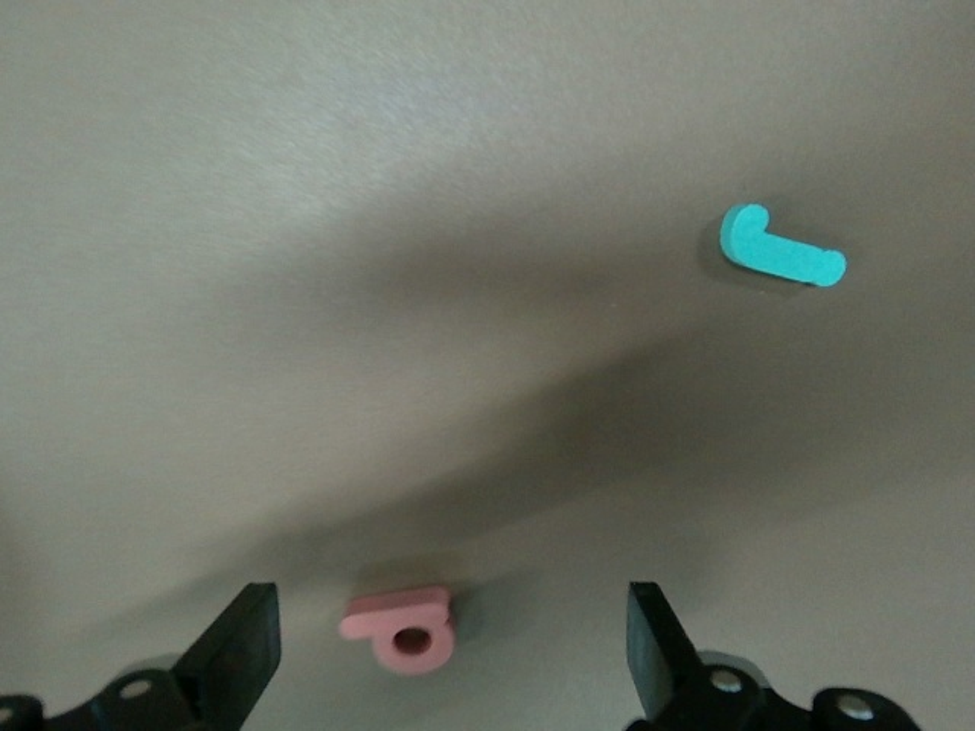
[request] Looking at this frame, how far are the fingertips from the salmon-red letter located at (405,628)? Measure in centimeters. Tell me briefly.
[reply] The distance from the fingertips to the salmon-red letter located at (405,628) is 2.8 cm.
